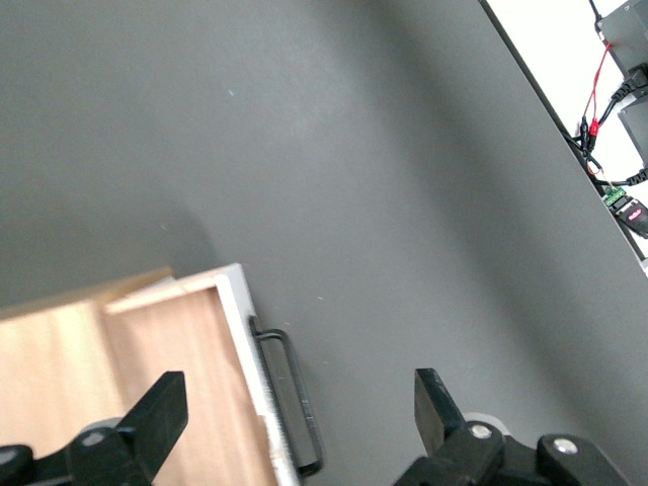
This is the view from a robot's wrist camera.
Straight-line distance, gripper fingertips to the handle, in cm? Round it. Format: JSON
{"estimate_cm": 31}

